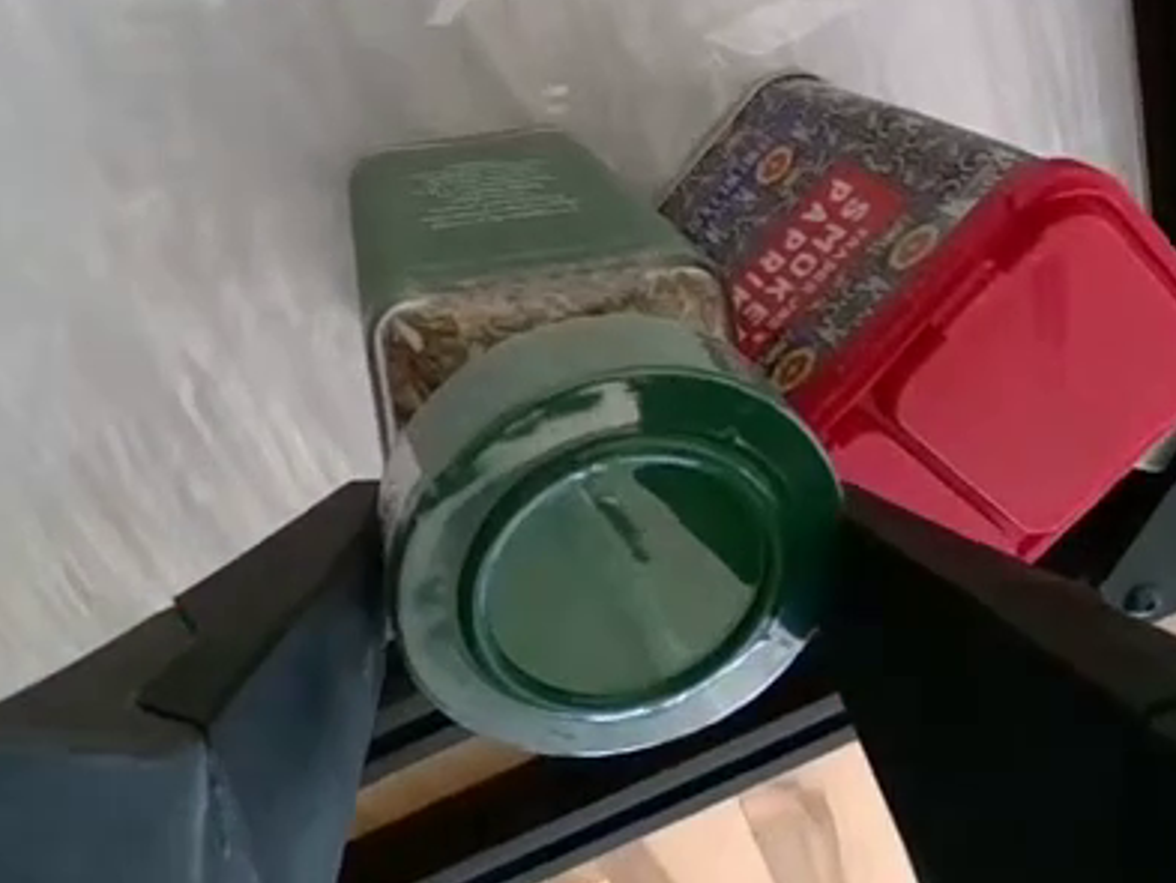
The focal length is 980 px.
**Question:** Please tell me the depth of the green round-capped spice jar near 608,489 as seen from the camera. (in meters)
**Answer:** About 0.088 m.

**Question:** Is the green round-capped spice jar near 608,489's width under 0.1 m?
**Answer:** Yes.

